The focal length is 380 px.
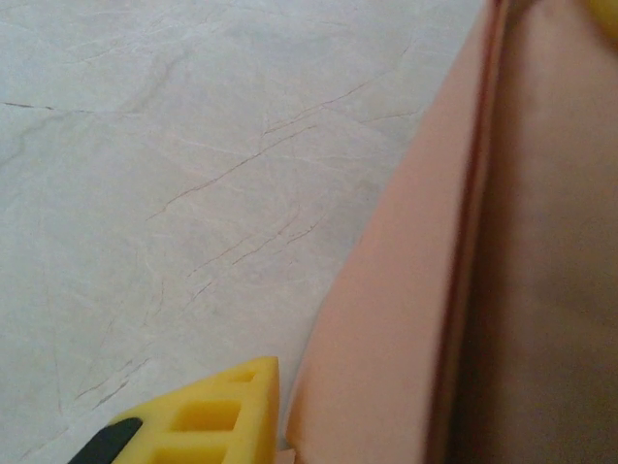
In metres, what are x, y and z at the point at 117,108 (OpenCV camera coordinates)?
(-0.075, -0.048, 0.147)

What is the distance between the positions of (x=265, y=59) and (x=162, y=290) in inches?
4.38

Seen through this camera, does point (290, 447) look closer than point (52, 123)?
Yes

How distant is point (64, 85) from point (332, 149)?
110mm

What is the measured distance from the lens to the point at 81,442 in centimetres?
9.6

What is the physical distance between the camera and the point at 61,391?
0.100 m

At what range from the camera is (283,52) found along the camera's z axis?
0.565 ft

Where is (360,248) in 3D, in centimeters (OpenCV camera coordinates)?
(1.7, 0.5, 12.9)

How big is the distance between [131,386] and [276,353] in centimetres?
4.1

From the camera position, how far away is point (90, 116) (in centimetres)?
14.3

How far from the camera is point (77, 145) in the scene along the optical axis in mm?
137

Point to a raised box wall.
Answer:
[387, 318]

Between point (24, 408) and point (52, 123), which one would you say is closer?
point (24, 408)

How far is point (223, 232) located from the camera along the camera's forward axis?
0.128 metres

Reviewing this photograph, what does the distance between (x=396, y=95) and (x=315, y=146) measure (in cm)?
4.8

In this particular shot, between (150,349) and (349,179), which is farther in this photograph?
(349,179)

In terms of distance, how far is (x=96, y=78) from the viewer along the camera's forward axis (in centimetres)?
15.3

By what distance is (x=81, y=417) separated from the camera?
3.87 inches
